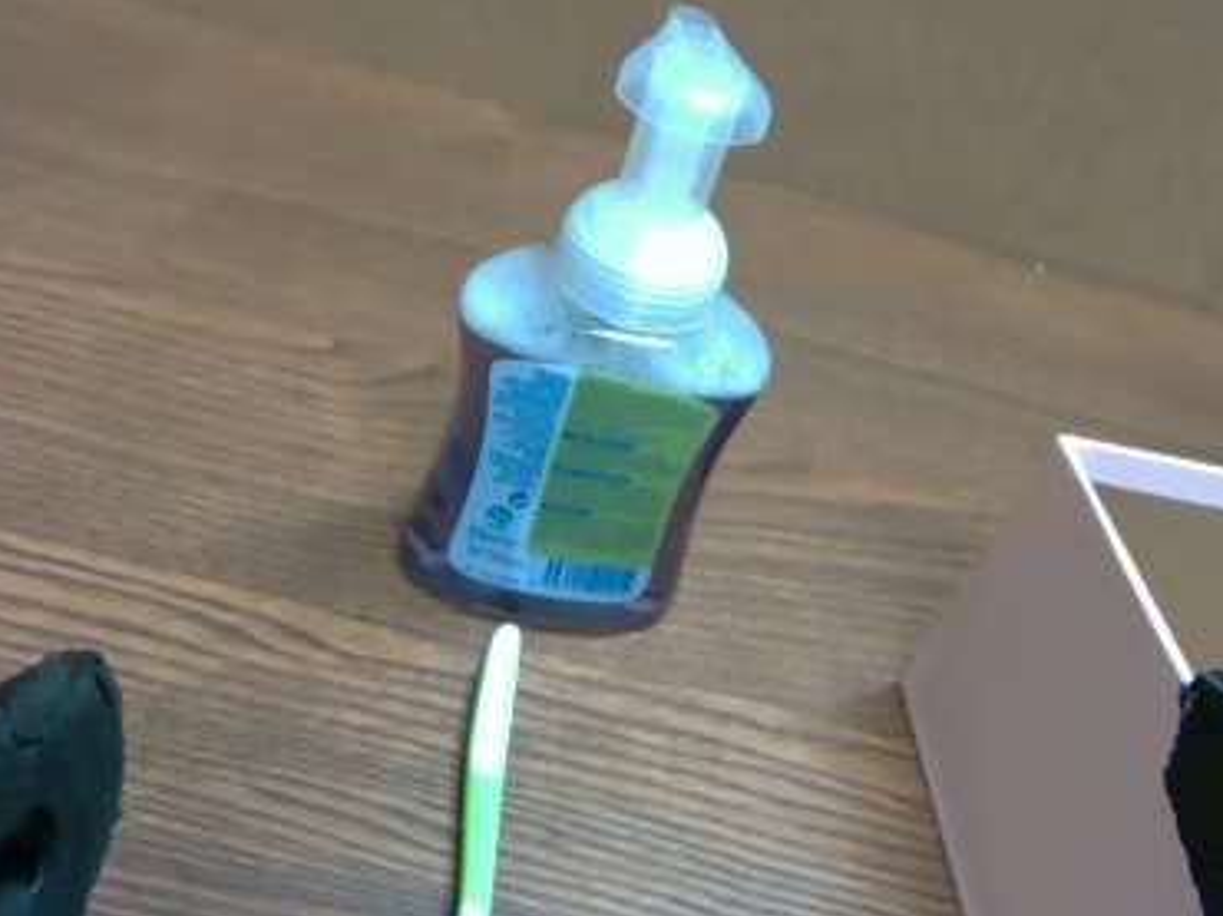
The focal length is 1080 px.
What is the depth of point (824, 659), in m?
0.332
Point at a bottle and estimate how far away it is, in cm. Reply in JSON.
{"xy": [609, 342], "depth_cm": 25.6}
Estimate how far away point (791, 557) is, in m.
0.367
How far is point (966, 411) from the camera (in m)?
0.479
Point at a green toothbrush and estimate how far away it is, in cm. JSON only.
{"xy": [500, 666], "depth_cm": 28.4}
